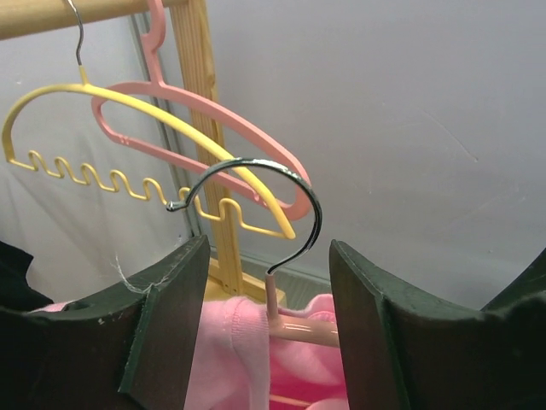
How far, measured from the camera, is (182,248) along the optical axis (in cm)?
12.5

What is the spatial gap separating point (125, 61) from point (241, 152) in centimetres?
27.2

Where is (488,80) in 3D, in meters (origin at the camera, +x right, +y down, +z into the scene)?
(0.295, -0.172, 0.452)

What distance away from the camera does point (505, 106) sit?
0.461 m

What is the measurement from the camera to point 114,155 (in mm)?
635

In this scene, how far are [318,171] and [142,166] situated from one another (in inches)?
14.53

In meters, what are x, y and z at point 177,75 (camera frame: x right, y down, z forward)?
(-0.190, -0.260, 0.661)

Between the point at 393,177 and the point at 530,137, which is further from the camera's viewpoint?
the point at 393,177

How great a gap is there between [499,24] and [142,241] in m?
0.734

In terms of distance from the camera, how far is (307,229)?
74.0 cm

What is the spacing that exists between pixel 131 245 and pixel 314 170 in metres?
0.421

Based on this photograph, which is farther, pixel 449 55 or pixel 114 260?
pixel 114 260

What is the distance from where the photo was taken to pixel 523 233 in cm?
54.7

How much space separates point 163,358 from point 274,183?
0.633m

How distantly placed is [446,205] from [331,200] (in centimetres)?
20.7

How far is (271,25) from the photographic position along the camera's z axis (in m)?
0.531

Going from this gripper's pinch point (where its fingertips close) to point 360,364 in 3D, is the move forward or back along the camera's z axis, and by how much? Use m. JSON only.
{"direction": "back", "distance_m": 0.057}

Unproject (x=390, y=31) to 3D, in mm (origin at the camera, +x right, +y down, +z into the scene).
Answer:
(166, -248, 468)

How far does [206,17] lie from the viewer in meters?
0.383

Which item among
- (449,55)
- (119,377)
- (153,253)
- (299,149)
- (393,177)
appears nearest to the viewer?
(119,377)

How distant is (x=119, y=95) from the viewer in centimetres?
29.7

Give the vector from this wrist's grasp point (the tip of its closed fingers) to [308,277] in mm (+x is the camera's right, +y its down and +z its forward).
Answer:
(81, 140, 599)

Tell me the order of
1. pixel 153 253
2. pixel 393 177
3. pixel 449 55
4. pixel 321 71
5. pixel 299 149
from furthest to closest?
pixel 153 253, pixel 299 149, pixel 393 177, pixel 321 71, pixel 449 55

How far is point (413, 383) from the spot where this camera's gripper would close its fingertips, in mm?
92

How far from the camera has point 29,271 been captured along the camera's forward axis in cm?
52.8

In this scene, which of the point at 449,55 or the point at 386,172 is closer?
the point at 449,55

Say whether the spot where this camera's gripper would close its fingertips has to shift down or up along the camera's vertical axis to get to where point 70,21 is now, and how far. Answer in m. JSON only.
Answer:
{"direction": "up", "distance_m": 0.172}
